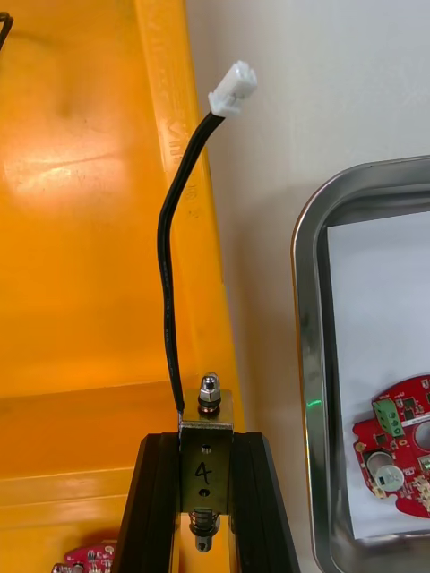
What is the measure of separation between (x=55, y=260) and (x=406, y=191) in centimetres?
19.0

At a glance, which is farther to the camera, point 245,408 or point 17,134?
point 245,408

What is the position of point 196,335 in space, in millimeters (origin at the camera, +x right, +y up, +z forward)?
(-4, -23, 140)

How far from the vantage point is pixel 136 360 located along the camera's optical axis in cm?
21.5

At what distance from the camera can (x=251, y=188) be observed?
191mm

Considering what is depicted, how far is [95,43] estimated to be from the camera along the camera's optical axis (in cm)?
17.7

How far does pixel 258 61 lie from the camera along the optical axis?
0.581 feet

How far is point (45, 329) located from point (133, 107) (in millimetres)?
138

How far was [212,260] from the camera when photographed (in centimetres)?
13.4

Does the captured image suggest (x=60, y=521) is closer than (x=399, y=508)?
Yes

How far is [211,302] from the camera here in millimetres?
137

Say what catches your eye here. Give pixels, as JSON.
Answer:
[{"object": "black cable", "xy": [166, 269]}, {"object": "white plug", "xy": [235, 89]}]

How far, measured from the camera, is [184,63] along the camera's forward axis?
0.390ft

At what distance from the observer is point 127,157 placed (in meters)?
0.188

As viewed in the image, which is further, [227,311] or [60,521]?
[60,521]

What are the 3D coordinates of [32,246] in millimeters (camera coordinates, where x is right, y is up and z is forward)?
(-100, 18, 201)

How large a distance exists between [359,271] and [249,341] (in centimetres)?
7.4

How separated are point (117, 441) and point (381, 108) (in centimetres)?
21.5
